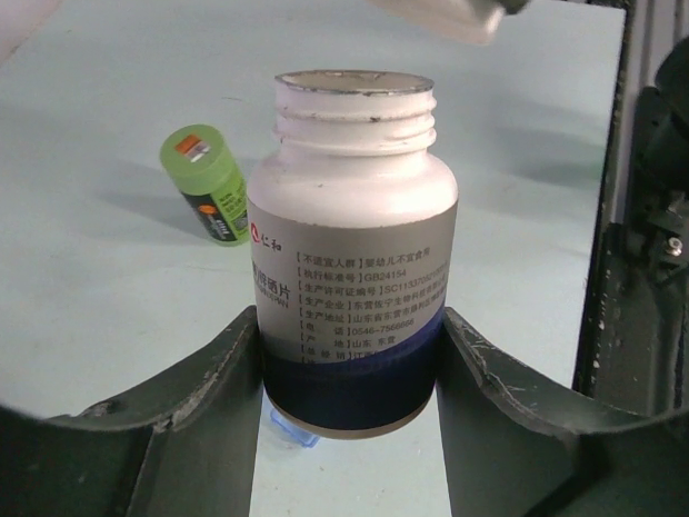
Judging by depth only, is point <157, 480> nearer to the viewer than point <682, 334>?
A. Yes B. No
A.
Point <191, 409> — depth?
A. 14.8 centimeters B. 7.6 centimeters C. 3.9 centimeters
B.
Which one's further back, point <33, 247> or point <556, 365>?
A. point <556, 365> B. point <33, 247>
B.
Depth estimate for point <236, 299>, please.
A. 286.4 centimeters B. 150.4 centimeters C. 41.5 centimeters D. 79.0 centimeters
C.
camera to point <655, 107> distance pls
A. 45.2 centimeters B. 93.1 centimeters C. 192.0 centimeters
A.
